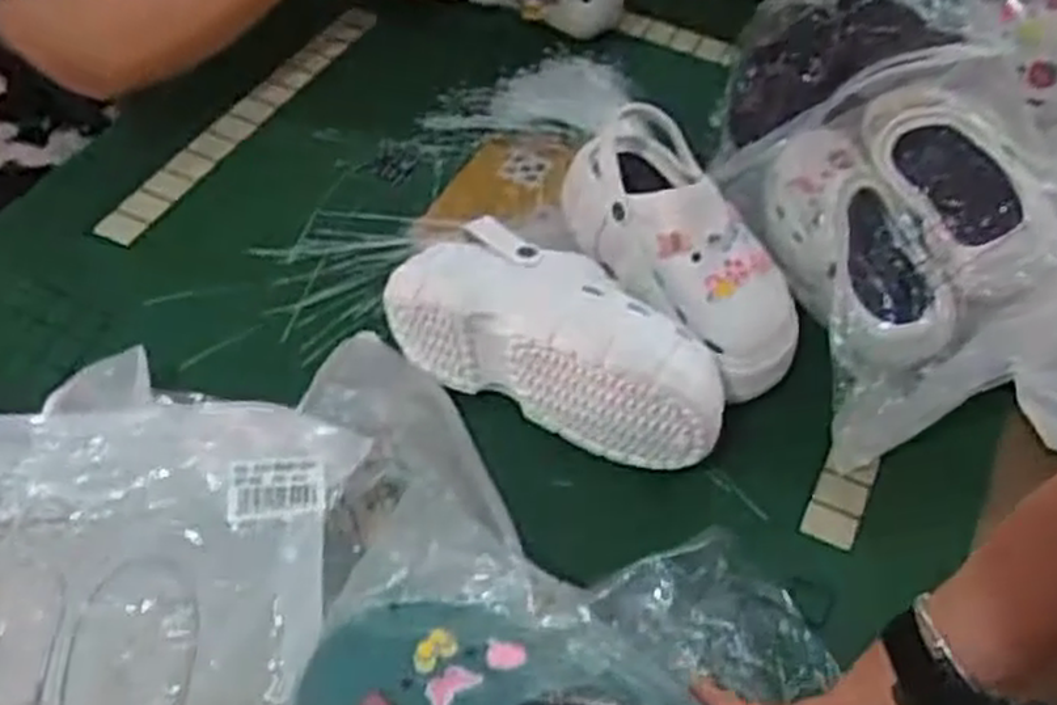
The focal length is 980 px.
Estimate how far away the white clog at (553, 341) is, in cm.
74.6
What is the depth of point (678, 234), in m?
0.756
